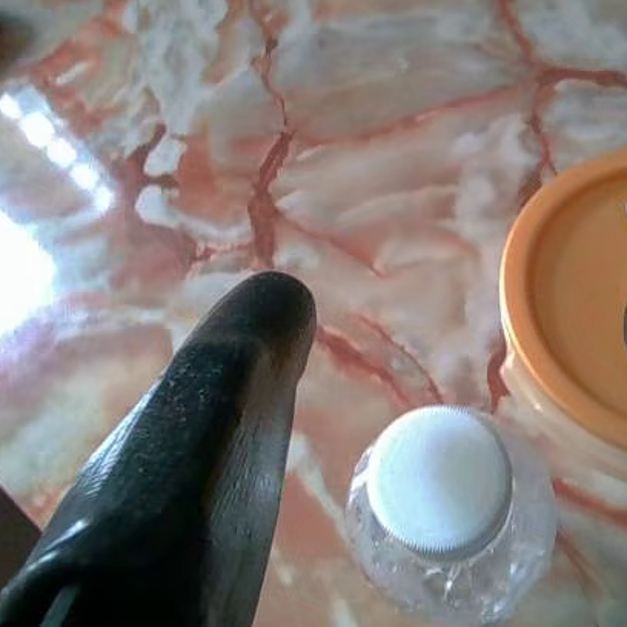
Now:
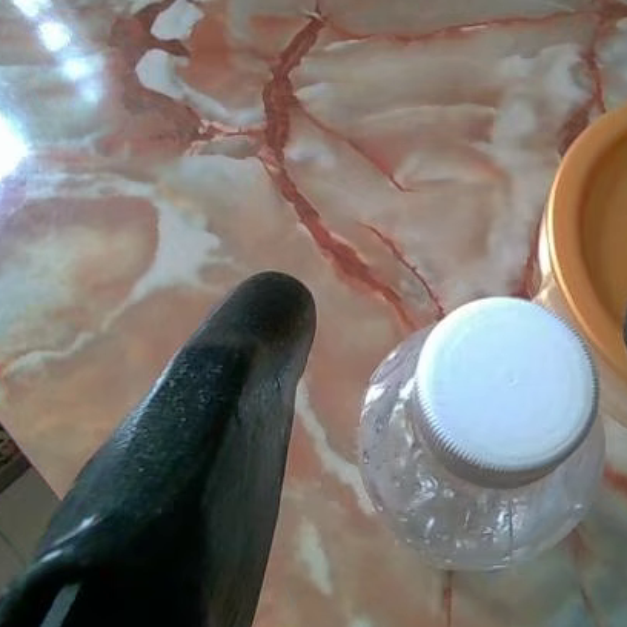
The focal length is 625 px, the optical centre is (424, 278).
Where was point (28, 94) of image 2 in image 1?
[46, 246]
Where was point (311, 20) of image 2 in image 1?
[281, 135]
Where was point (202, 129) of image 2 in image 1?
[199, 252]
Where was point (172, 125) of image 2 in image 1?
[173, 252]
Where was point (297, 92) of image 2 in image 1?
[277, 203]
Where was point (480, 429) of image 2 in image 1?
[419, 515]
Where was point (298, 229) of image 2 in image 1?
hidden
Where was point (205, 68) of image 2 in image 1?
[194, 195]
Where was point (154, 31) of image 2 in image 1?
[146, 170]
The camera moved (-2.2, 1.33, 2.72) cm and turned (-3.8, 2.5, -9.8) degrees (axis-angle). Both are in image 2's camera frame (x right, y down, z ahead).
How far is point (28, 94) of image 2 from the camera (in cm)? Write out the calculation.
In image 1: (46, 246)
Lens distortion: small
Without the rotation = (46, 246) rotated by (3.8, -2.5, 9.8) degrees = (19, 134)
Parallax in y = 134 − 94 = 40 px
Pixels from centre = 134 − 278 = -144 px
Depth = (focal length × move down − pixels from centre × move ahead) / parallax = (625 × 1.33 − (-144) × 2.72) / 40 = (831.25 − (-391.68)) / 40 = 1222.93 / 40 = 30.6 cm
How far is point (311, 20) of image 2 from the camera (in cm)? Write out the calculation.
In image 1: (281, 135)
Lens distortion: small
Without the rotation = (281, 135) rotated by (3.8, -2.5, 9.8) degrees = (280, 64)
Parallax in y = 64 − 20 = 44 px
Pixels from centre = 64 − 278 = -214 px
Depth = (focal length × move down − pixels from centre × move ahead) / parallax = (625 × 1.33 − (-214) × 2.72) / 44 = (831.25 − (-582.08)) / 44 = 1413.33 / 44 = 32.1 cm
